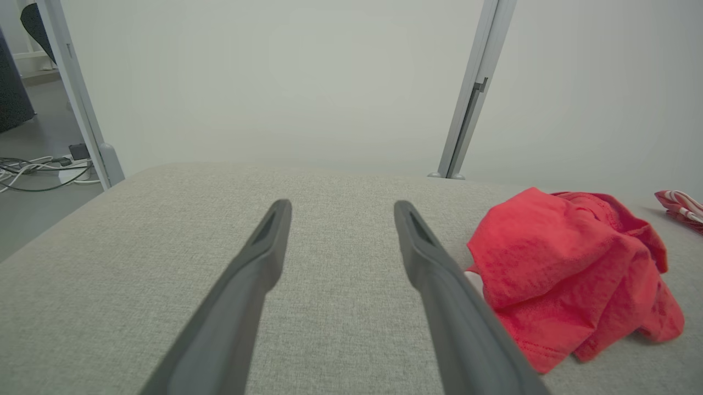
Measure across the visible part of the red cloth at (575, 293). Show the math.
Real size ≈ 12.8 cm
Opposite edges: (549, 194), (593, 358)
Apparent size = √((593 - 549)² + (358 - 194)²) = 170 px
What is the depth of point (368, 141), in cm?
72.4
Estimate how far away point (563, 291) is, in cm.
19.7
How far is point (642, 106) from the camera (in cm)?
63.6
